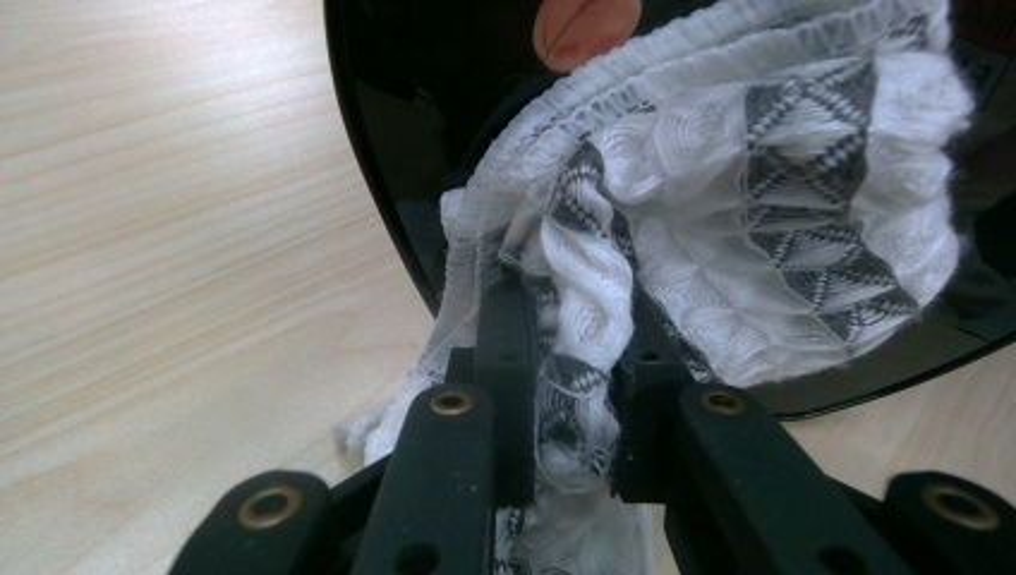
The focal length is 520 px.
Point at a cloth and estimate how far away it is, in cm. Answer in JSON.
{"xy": [717, 176], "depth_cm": 8.0}
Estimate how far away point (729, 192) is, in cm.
8.3
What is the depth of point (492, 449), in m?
0.062
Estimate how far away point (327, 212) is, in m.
0.186
